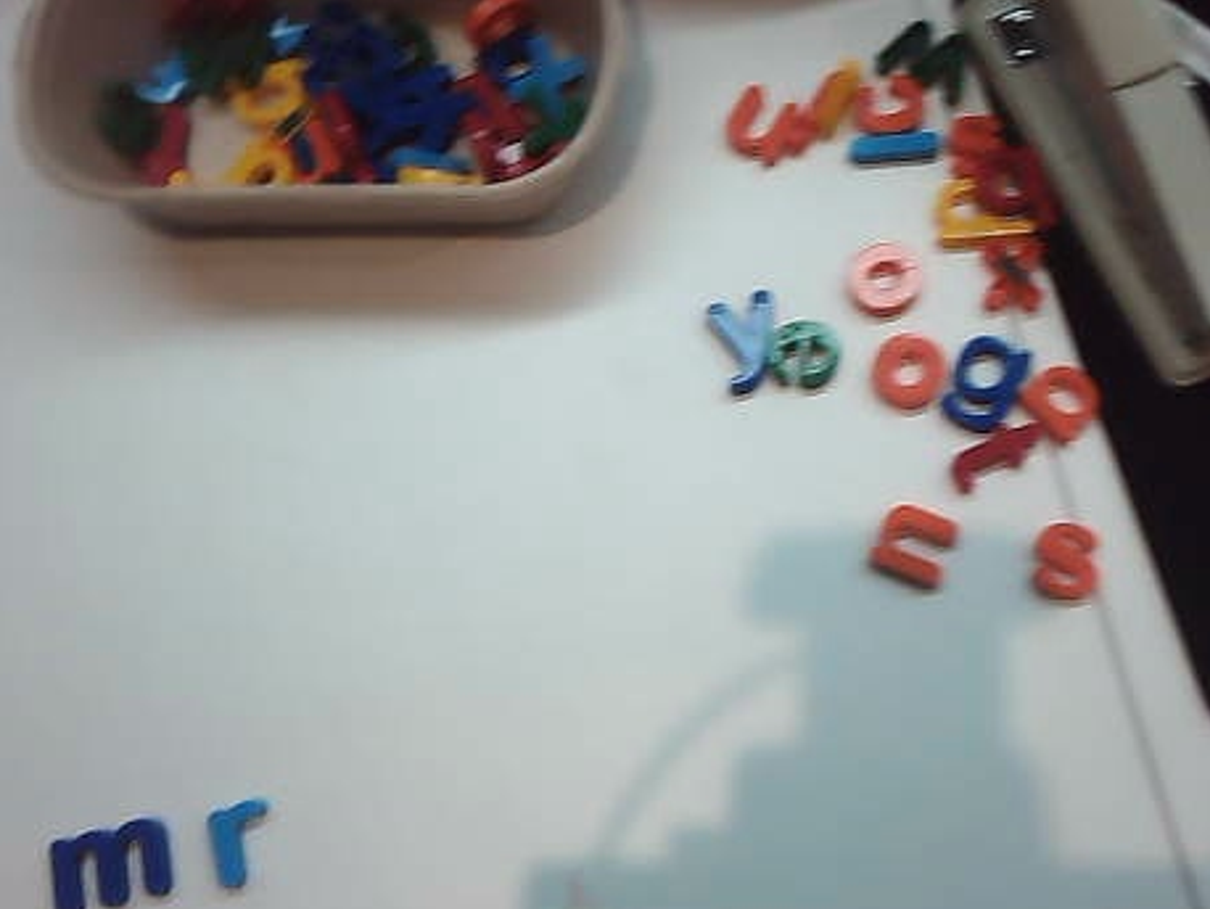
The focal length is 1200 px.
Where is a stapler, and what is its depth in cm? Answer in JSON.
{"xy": [1071, 35], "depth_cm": 36.9}
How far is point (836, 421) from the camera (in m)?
0.392
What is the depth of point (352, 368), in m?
0.403
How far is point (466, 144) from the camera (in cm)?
41.1
